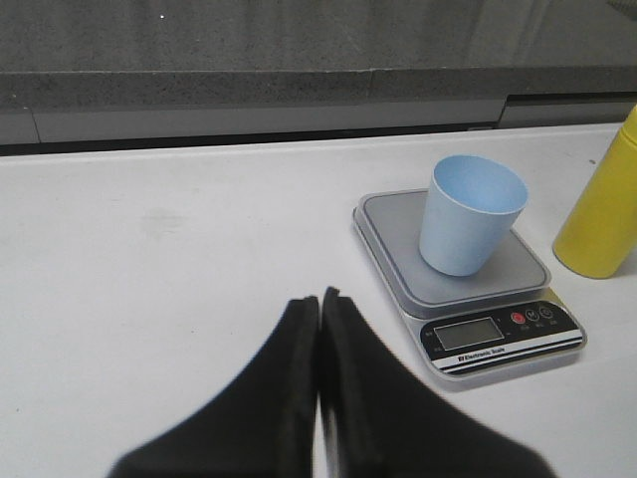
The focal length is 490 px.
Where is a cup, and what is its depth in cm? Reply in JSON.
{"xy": [476, 198], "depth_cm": 42.4}
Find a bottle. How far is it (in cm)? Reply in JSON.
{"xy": [595, 239], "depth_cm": 46.7}
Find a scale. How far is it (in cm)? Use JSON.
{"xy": [499, 318], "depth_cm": 40.8}
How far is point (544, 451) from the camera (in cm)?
34.8
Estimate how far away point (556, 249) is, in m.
0.51
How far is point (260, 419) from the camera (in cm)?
6.7
